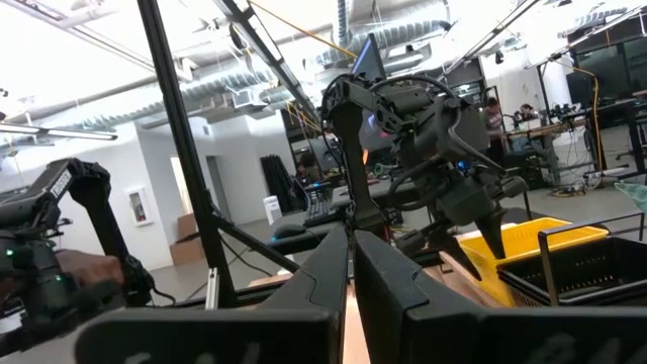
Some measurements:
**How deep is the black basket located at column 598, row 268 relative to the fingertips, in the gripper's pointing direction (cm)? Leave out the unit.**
24.3

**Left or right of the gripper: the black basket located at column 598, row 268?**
right

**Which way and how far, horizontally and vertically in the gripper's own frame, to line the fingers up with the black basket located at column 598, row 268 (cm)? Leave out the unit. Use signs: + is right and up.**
(33.1, -18.2)

